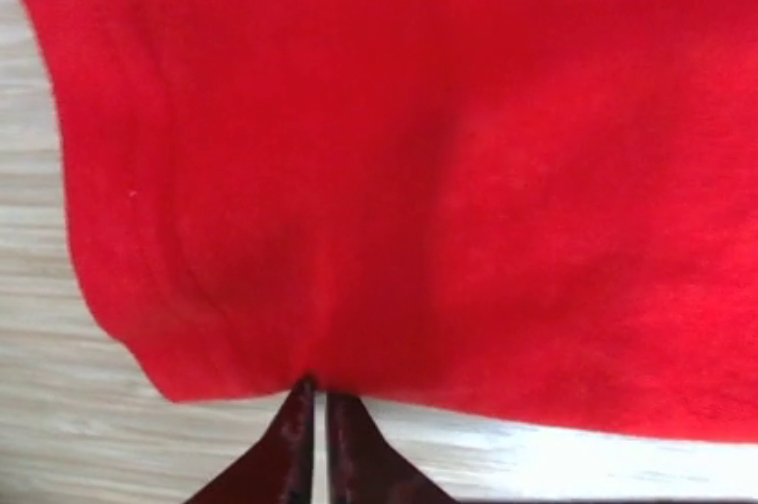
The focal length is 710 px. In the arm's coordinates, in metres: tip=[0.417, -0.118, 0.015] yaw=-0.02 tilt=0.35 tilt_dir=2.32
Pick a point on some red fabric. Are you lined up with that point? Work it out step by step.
Red fabric: pixel (553, 147)
Going straight down, the gripper lands at: (332, 382)
Error right in the image ≈ 0.037 m
Error up in the image ≈ 0.058 m
Image right, in the arm's axes = (cos(yaw), sin(yaw)) = (cos(-0.02), sin(-0.02)) = (1.000, -0.020)
Image up, in the arm's axes = (-sin(yaw), cos(yaw)) = (0.020, 1.000)
Move = error right × image right + error up × image up = 0.037 × (1.000, -0.020) + 0.058 × (0.020, 1.000) = (0.038, 0.057) m
Goal = tip + move = (0.417, -0.118) + (0.038, 0.057) = (0.455, -0.061) m
Length of the move = √(0.038² + 0.057²) = 0.069 m
Lined up (within 0.02 m)? 0.069 ≥ 0.02, so no
